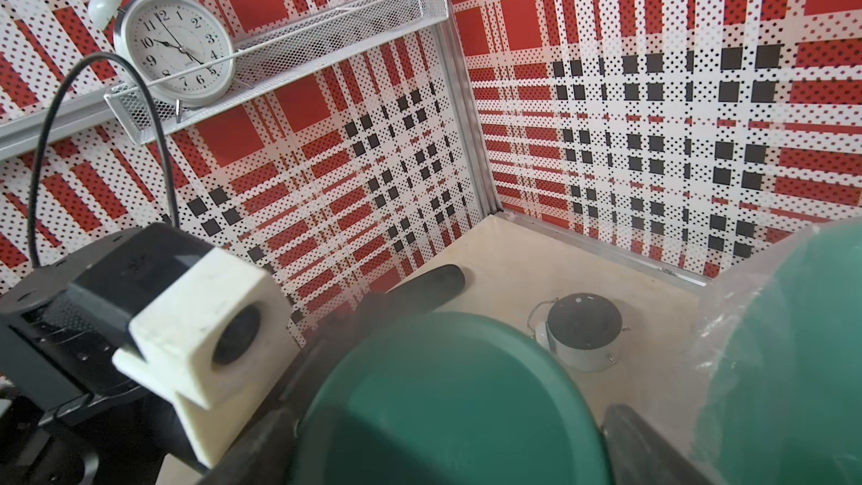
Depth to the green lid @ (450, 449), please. I'd say 8.8 cm.
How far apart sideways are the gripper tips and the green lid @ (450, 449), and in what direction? 0.1 cm right to line up with the green lid @ (450, 449).
